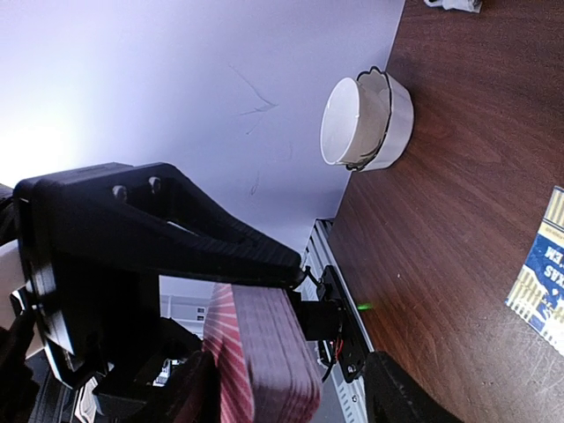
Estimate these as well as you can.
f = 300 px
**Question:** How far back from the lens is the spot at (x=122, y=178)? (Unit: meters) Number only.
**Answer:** 0.095

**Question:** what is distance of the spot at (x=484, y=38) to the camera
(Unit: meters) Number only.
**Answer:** 0.215

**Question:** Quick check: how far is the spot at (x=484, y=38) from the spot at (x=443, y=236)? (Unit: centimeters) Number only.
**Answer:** 20.5

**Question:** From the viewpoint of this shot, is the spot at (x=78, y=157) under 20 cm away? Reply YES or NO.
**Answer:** NO

